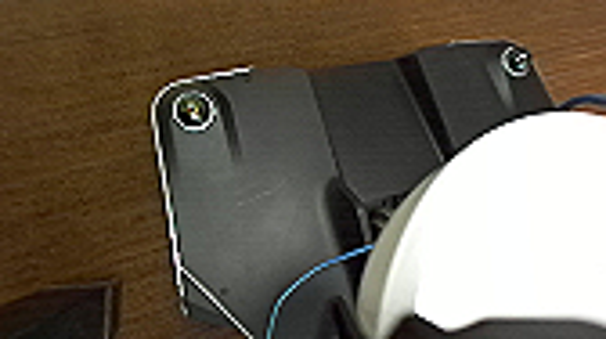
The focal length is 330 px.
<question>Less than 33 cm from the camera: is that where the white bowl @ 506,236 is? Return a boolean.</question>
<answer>True</answer>
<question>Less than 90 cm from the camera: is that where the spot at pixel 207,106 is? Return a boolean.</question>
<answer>True</answer>
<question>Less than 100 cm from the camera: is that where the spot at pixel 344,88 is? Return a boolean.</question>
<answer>True</answer>
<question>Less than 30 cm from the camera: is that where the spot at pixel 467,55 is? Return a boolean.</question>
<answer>False</answer>
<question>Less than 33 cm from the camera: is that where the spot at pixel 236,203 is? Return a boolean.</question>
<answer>False</answer>
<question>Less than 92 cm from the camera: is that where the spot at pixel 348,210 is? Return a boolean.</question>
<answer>True</answer>
